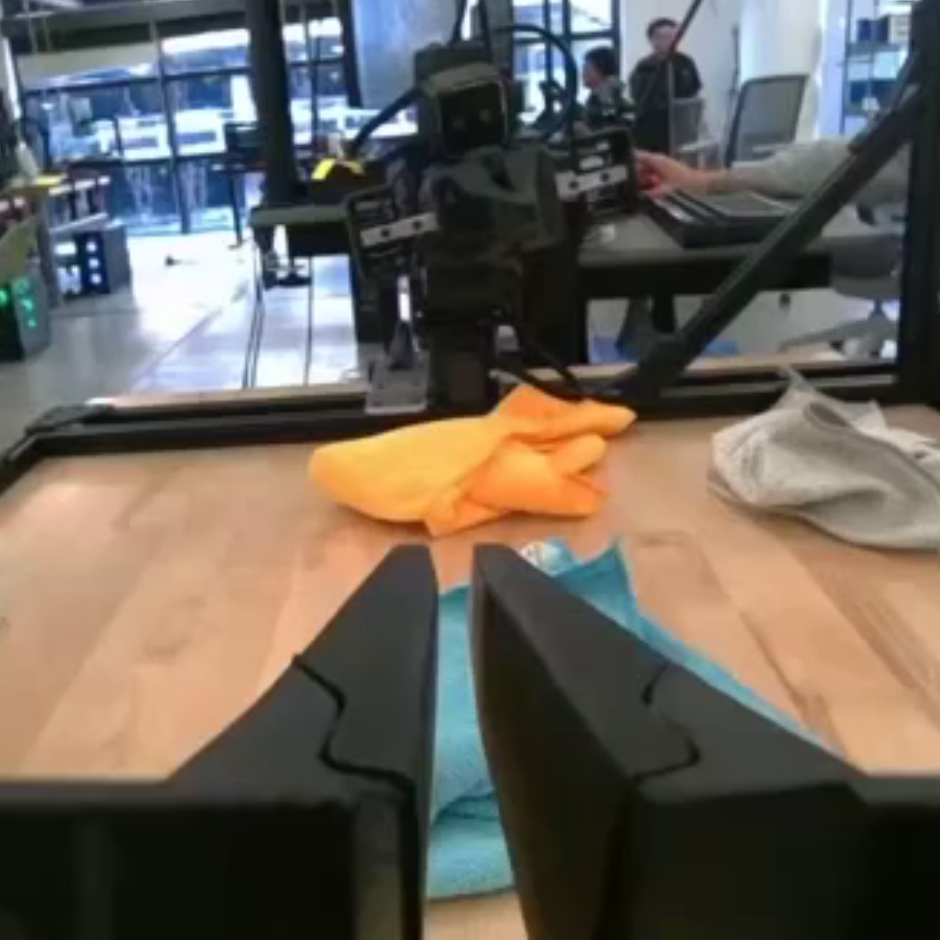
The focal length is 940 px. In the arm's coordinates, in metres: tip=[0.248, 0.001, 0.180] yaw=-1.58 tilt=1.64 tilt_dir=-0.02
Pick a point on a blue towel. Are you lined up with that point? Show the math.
Blue towel: pixel (465, 869)
Going straight down, the gripper lands: below the image
Offset right in the image ≈ 0.007 m
Offset up in the image ≈ 0.168 m
Image right, in the arm's axes = (cos(yaw), sin(yaw)) = (cos(-1.58), sin(-1.58)) = (-0.009, -1.000)
Image up, in the arm's axes = (-sin(yaw), cos(yaw)) = (1.000, -0.009)
Move = offset right · image right + offset up · image up = 0.007 · (-0.009, -1.000) + 0.168 · (1.000, -0.009) = (0.168, -0.009) m
Target = tip + move = (0.248, 0.001) + (0.168, -0.009) = (0.416, -0.008) m
Distance to move = √(0.168² + (-0.009)²) = 0.168 m
Lined up (within 0.02 m)? 0.168 ≥ 0.02, so no
